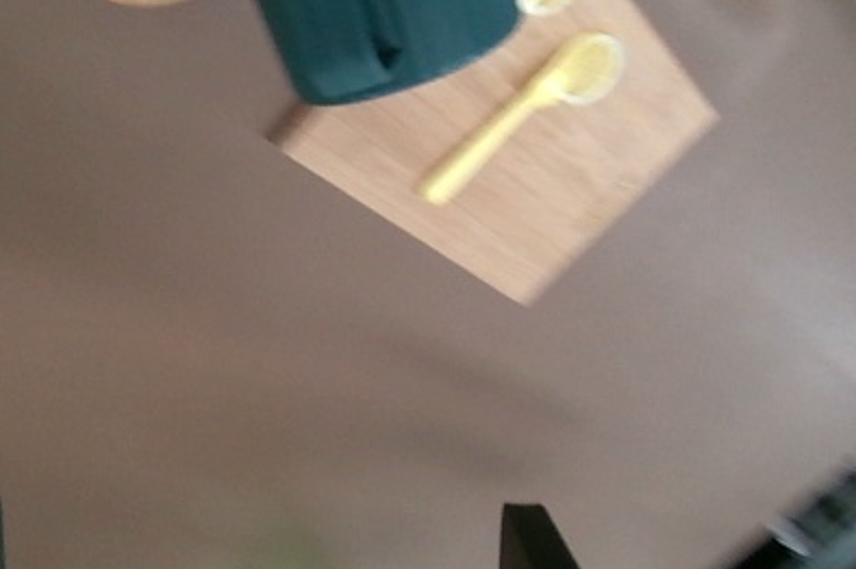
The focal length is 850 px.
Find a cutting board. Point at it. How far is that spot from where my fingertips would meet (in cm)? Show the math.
Where the fingertips would meet: at (253, 548), depth ≈ 16.4 cm
Cutting board: at (576, 166), depth ≈ 70.4 cm
Ahead = object depth - fingertip depth = 70.4 - 16.4 = 54.0 cm
Right of the fingertips ≈ 23.6 cm
Down from the fingertips ≈ -11.6 cm
Distance = sqrt(ahead^2 + right^2 + down^2) = sqrt(54.0^2 + 23.6^2 + (-11.6)^2) = 60.1 cm
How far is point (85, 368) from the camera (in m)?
0.642
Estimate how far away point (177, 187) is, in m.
0.576
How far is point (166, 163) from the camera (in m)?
0.561
